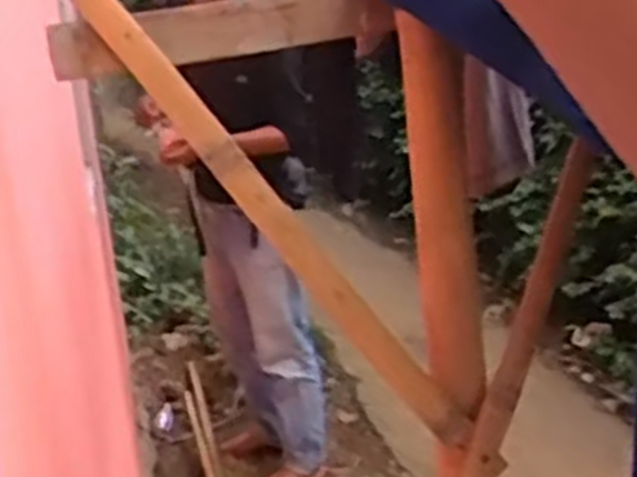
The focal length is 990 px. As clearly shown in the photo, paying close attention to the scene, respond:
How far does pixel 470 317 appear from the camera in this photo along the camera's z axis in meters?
0.941

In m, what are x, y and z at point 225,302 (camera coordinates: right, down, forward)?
(-0.256, 0.174, 2.702)

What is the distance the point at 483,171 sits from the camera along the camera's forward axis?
124.5 centimetres

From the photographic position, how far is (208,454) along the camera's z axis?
9.288 feet

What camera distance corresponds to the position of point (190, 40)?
0.864m

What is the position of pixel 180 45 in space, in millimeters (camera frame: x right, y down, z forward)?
(-122, -171, 866)

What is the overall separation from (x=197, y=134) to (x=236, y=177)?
0.050 metres

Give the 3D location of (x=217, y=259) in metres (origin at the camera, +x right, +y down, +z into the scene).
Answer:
(-0.269, 0.055, 2.626)

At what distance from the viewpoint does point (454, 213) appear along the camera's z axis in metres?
0.930

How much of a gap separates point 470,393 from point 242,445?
196.9 centimetres

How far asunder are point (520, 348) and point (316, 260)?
0.214 m

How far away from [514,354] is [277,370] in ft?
5.630

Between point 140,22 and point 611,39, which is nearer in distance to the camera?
point 611,39

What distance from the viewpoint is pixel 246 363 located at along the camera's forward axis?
2.791 metres

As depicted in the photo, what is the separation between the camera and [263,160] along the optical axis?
8.226 ft

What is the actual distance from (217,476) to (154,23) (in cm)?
202.0

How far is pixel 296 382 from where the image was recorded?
2.684 m

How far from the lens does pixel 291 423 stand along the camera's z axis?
277.0cm

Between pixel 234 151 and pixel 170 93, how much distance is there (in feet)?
0.248
